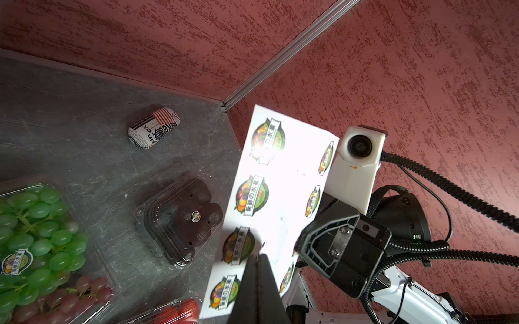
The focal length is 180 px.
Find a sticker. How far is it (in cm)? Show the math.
Pixel: (253, 190)
Edges: (239, 211), (263, 180)
Size in the image = sqrt((263 - 239)^2 + (211 - 180)^2) = 39 px
Real size ≈ 2.0 cm
Depth = focal length * real size / size in the image = 180 * 2.0 / 39 = 9.2 cm
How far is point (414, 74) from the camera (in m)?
0.557
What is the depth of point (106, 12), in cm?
35.2
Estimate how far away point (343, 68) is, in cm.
64.8
